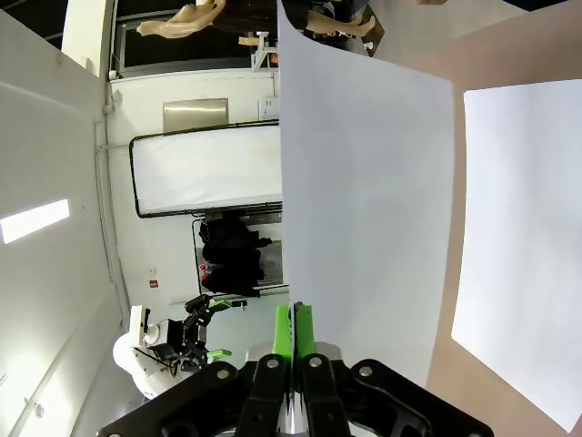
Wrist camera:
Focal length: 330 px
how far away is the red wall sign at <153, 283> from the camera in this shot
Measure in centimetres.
425.0 centimetres

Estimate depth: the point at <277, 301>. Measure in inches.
177.5 inches

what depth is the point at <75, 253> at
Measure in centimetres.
287.6 centimetres

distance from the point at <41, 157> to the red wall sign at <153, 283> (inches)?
95.6 inches

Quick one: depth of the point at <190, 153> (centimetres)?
384.2 centimetres

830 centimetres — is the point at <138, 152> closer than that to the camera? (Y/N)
Y

